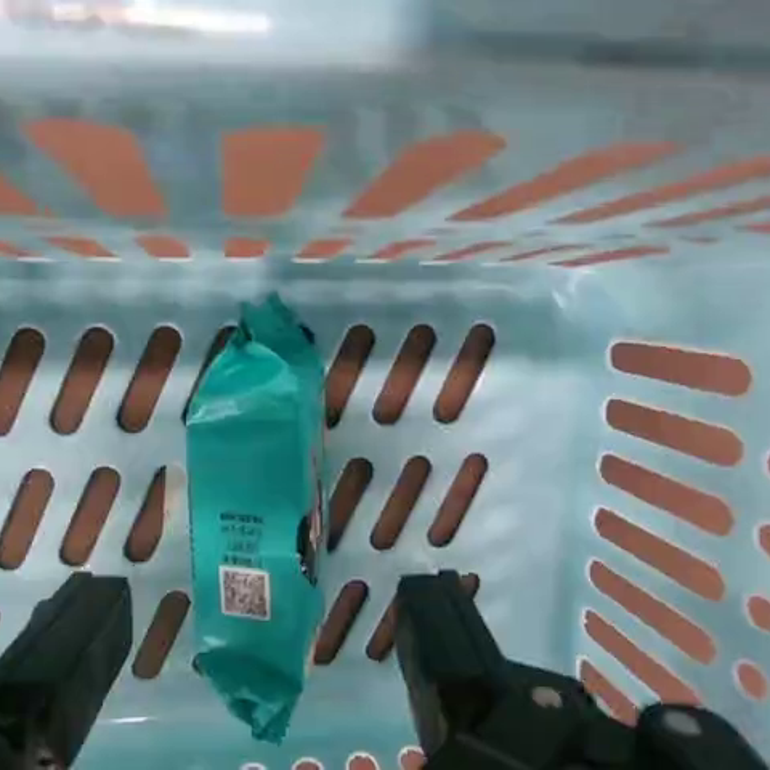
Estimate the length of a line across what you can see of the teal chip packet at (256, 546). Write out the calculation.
True span ≈ 12.5 cm
Edge pixels: (251, 304), (260, 739)
Apparent span = √((260 - 251)² + (739 - 304)²) = 435 px
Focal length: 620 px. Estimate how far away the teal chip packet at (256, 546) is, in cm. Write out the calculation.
Depth = focal length × true span / apparent span = 620 × 12.5 / 435 = 17.8 cm
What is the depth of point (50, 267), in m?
0.195
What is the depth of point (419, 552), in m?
0.231
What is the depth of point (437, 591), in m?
0.126
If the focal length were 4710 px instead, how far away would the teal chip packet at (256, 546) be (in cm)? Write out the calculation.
Depth = focal length × true span / apparent span = 4710 × 12.5 / 435 = 135.3 cm
